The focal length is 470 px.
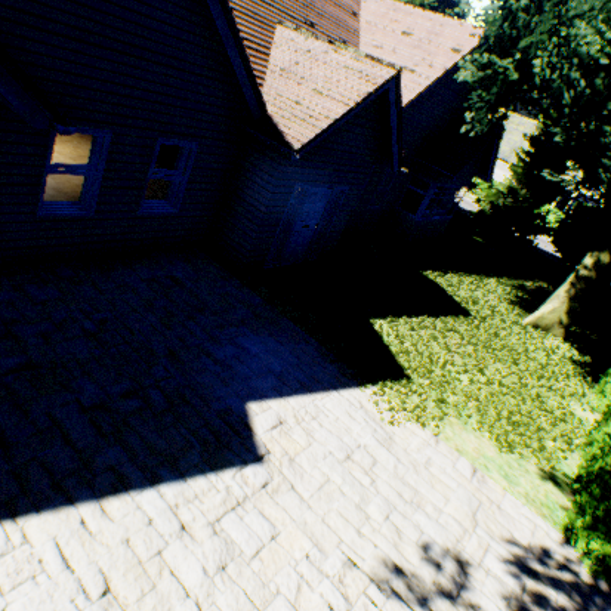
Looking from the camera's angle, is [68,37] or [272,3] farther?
[272,3]

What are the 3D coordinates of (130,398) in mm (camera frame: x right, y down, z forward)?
(-2404, 1255, 6479)

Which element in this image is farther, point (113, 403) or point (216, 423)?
point (216, 423)

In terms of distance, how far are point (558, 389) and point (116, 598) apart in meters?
11.4

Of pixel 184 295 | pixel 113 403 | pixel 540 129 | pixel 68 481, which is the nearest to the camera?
pixel 68 481

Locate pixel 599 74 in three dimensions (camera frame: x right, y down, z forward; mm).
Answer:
(5588, -4426, 9022)

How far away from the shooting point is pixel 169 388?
694 cm

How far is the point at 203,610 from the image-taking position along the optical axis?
4.70m

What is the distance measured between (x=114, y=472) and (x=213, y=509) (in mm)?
1215

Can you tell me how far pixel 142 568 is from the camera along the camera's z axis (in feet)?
15.6

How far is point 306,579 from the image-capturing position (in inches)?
213

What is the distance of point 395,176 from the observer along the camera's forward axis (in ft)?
58.0

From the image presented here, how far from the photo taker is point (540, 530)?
303 inches

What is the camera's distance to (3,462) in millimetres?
5020

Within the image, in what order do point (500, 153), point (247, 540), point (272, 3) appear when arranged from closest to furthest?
point (247, 540) < point (272, 3) < point (500, 153)

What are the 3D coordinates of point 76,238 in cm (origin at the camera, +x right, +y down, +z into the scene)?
(-425, -125, 846)

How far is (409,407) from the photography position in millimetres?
9056

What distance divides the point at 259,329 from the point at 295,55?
6615 millimetres

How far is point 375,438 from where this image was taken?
7913 millimetres

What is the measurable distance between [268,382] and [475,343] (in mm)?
7045

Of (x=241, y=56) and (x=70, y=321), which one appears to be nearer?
(x=70, y=321)

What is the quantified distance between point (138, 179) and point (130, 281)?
1.96 meters

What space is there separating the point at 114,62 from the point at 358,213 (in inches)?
439
